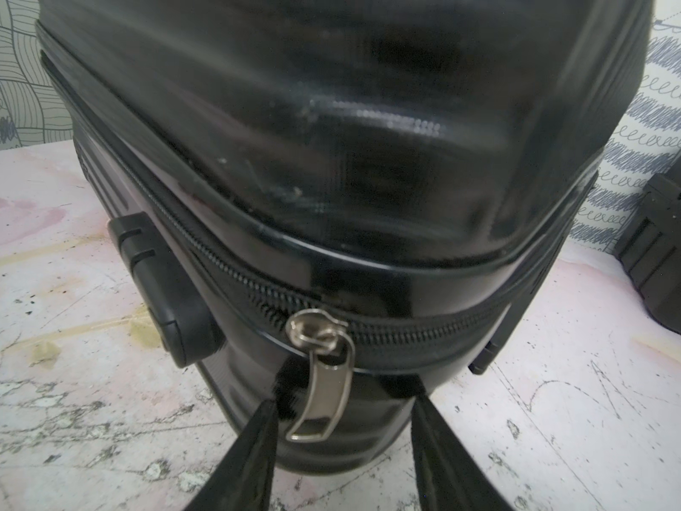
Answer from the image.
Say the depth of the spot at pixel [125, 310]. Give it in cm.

20.2 cm from the camera.

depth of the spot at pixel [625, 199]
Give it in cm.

Looks like 43.0 cm.

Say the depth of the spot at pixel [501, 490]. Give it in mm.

Roughly 158 mm from the viewpoint.

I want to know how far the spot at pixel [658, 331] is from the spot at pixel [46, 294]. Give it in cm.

They're about 55.2 cm apart.

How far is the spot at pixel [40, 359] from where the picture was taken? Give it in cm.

It's about 16.6 cm away.

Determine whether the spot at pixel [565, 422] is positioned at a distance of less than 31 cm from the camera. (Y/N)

Y

